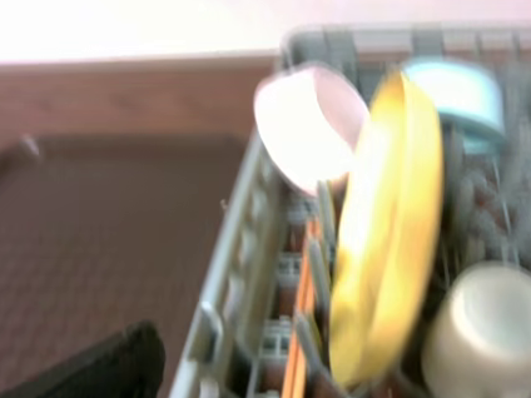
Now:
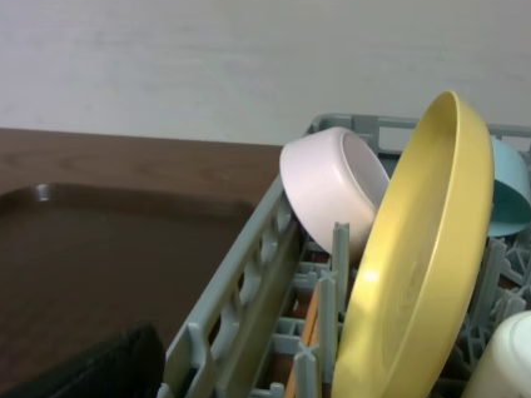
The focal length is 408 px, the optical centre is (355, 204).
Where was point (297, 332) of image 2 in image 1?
[296, 267]
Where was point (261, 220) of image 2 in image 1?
[248, 183]
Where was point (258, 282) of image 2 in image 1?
[255, 238]
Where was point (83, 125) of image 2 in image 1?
[46, 55]
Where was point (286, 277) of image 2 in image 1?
[279, 216]
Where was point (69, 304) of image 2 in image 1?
[96, 261]
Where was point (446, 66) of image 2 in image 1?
out of view
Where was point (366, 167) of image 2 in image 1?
[341, 102]
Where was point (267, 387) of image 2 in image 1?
[277, 318]
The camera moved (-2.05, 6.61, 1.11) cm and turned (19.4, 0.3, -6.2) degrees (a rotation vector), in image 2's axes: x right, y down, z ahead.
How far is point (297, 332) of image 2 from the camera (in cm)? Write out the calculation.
Same point in image 1: (296, 267)
Lens distortion: small
Without the rotation = (296, 267) rotated by (-19.4, -0.3, 6.2) degrees = (271, 414)
Parallax in y = 414 - 332 = 82 px
Pixels from centre = 414 - 204 = 210 px
Depth = (focal length * move down - pixels from centre * move ahead) / parallax = (408 * 6.61 - 210 * 1.11) / 82 = (2696.88 - 233.1) / 82 = 2463.78 / 82 = 30.0 cm
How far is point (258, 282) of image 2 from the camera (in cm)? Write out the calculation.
Same point in image 1: (255, 238)
Lens distortion: small
Without the rotation = (255, 238) rotated by (-19.4, -0.3, 6.2) degrees = (233, 374)
Parallax in y = 374 - 282 = 92 px
Pixels from centre = 374 - 204 = 170 px
Depth = (focal length * move down - pixels from centre * move ahead) / parallax = (408 * 6.61 - 170 * 1.11) / 92 = (2696.88 - 188.7) / 92 = 2508.18 / 92 = 27.3 cm
